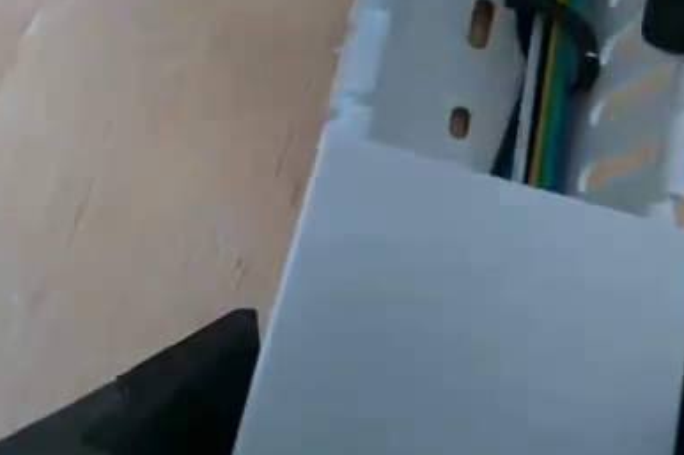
Query: Give the two-axis move, ignoring depth, that centers the gripper on the black ziptie at 550,15. I need it in centimetres.
Result: right 3.2 cm, up 5.8 cm
Query: Tell me the along-axis distance from the gripper's tips to the black ziptie at 550,15. I need it in centimetres.
Result: 4.1 cm
